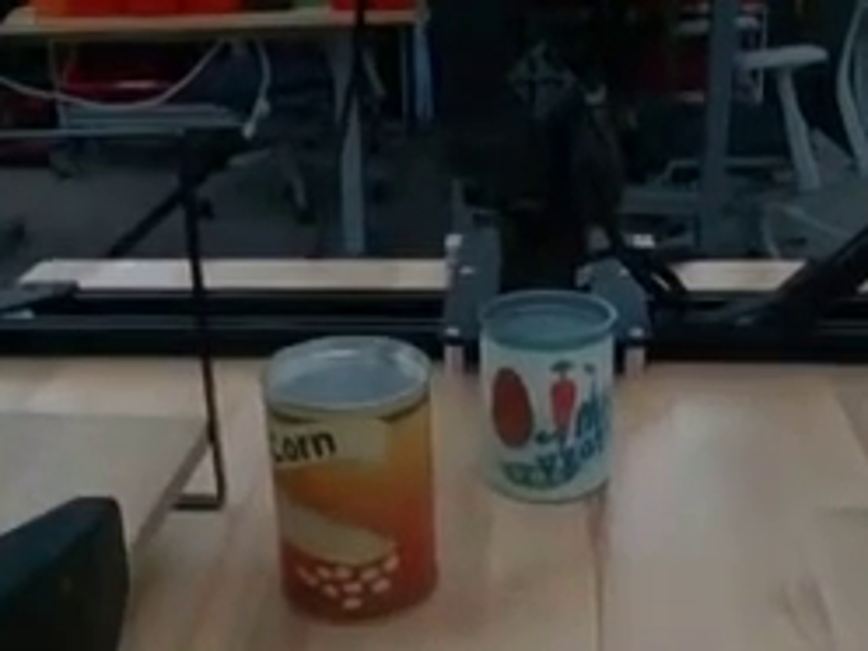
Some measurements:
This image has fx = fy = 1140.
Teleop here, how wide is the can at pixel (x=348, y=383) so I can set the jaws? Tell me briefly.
6.2 centimetres wide.
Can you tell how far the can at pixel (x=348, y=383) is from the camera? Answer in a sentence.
I'd estimate 44.3 centimetres.
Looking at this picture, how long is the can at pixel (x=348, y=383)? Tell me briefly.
Best guess, 11.4 centimetres.
